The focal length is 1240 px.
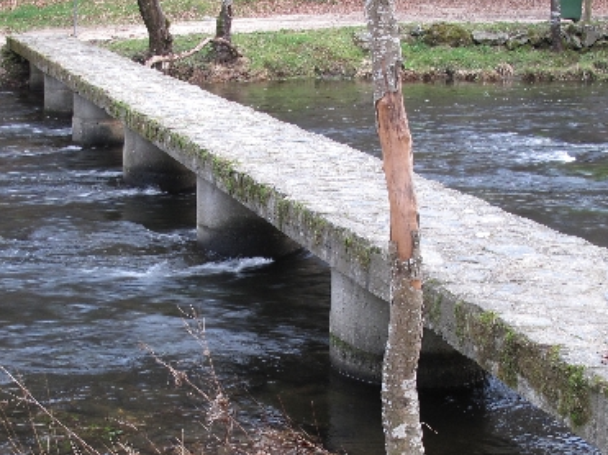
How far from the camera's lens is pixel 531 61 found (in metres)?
27.3

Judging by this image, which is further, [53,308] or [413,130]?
[413,130]

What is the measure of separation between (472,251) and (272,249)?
4.90 meters

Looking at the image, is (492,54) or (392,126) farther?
(492,54)

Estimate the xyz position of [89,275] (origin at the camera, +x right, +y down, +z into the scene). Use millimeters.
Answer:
(-2221, 501, 12721)

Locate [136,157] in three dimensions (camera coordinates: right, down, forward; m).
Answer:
(-2.37, -0.98, 17.55)

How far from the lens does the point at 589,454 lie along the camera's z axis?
27.5ft

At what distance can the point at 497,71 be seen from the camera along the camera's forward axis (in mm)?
26434

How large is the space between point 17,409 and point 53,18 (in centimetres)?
2296

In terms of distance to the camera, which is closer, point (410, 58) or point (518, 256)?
point (518, 256)

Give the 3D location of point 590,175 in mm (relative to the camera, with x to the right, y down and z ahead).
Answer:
(3940, -703, 17144)

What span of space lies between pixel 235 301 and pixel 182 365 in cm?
195

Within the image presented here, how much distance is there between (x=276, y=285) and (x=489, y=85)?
14.4m

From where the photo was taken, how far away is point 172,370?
894 centimetres

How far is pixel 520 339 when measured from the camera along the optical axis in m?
6.75

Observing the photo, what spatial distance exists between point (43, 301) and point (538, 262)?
17.1ft

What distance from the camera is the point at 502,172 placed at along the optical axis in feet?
56.7

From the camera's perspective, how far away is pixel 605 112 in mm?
22476

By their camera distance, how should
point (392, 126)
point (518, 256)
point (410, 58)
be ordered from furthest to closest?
point (410, 58) > point (518, 256) > point (392, 126)

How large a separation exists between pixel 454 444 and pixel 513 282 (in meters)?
1.40

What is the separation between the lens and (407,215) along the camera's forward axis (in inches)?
226

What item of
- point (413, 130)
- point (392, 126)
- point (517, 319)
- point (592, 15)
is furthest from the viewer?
point (592, 15)

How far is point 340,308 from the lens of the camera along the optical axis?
9849 millimetres
